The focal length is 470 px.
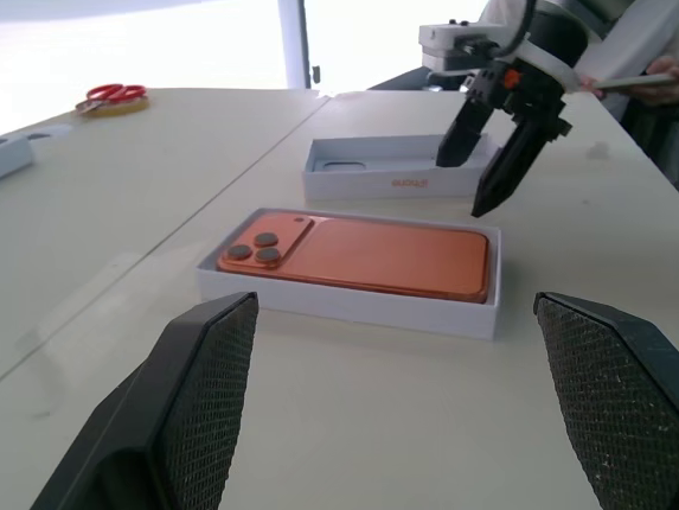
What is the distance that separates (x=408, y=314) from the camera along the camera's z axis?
0.250m

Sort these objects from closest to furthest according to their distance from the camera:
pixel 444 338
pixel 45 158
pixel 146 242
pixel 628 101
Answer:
pixel 444 338, pixel 146 242, pixel 45 158, pixel 628 101

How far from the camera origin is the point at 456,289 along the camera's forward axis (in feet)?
0.805

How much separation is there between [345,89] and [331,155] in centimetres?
36.2

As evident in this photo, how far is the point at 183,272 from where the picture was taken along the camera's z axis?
32.3 centimetres

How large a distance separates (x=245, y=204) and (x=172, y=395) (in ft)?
1.169

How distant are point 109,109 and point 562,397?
79.3 centimetres

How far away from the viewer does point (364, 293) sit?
252 mm

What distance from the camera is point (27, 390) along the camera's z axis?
0.235 m

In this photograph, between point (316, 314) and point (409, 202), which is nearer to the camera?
point (316, 314)

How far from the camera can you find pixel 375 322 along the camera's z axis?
0.261m

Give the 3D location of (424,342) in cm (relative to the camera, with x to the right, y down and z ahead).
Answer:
(4.5, 4.6, 24.6)

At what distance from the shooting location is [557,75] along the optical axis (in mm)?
293

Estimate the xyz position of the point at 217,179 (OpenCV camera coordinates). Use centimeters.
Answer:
(-12.0, -7.4, 46.5)

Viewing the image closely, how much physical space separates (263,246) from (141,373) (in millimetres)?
229

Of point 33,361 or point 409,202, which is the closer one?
point 33,361

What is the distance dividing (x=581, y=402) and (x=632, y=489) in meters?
0.018

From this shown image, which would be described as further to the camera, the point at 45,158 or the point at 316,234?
the point at 45,158

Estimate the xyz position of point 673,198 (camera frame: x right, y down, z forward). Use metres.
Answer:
(0.274, -0.046, 0.372)

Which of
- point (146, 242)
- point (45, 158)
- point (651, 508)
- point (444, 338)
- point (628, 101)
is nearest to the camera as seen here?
point (651, 508)

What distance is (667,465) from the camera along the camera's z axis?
0.060 meters

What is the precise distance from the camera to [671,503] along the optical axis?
5.9 cm

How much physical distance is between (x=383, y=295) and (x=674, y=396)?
0.623 ft
